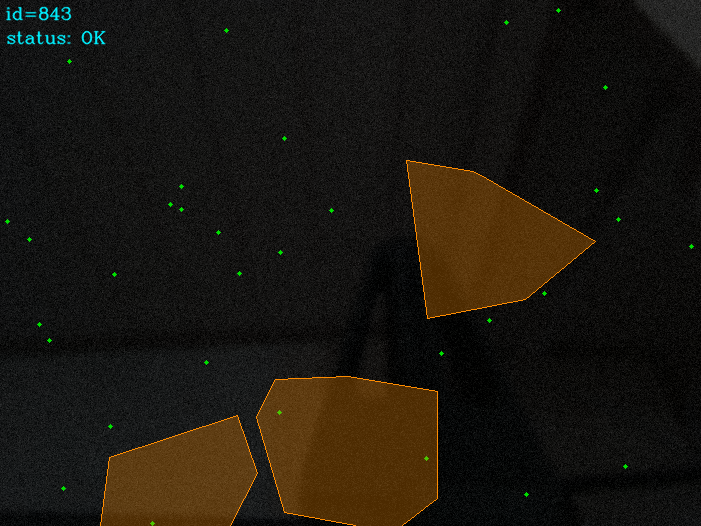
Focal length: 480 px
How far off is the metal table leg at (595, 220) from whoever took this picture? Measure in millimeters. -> 353
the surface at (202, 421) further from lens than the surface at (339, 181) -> Yes.
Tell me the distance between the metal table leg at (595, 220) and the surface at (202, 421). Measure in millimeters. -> 685
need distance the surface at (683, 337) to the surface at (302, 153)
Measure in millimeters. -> 736
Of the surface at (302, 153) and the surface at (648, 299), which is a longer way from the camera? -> surface at (648, 299)
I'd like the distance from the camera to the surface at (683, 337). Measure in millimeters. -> 823
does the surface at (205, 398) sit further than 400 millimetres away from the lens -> Yes.
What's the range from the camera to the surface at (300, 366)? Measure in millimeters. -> 870
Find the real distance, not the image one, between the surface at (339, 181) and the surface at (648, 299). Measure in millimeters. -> 555
